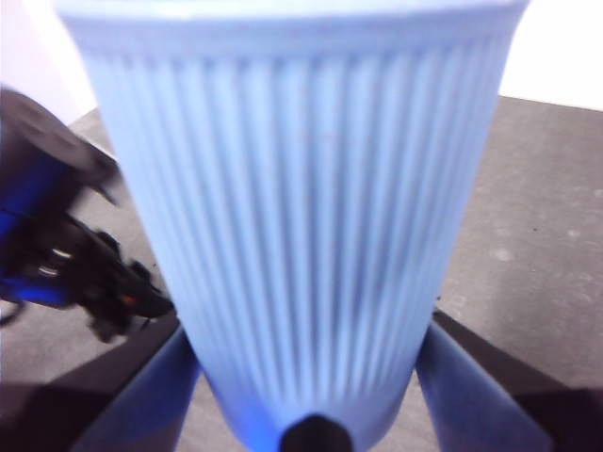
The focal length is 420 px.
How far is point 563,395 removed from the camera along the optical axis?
2.67 inches

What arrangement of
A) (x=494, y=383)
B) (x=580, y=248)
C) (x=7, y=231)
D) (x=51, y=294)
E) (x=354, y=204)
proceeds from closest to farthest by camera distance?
(x=354, y=204) → (x=494, y=383) → (x=7, y=231) → (x=51, y=294) → (x=580, y=248)

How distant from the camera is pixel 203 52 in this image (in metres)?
0.048

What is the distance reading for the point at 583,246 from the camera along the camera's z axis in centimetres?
46.8

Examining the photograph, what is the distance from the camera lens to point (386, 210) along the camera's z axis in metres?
0.063

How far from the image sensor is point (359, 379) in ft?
0.282

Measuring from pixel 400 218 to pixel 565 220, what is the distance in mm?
517

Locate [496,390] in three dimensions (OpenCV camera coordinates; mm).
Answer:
(36, 32, 82)

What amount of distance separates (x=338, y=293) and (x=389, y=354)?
25 millimetres

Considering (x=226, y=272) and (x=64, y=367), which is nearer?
(x=226, y=272)

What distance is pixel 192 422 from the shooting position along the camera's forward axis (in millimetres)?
387

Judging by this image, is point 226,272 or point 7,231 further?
point 7,231

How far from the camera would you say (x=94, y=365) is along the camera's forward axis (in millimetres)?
86

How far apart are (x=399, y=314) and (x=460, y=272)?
0.413 meters

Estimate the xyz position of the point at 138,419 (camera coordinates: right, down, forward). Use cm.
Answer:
(-3.4, 3.9, 8.5)

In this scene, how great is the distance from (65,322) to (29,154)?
28.8 centimetres

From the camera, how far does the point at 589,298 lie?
42.3cm

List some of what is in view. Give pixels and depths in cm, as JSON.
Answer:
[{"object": "ribbed blue cup", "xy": [301, 208], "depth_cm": 6.0}]
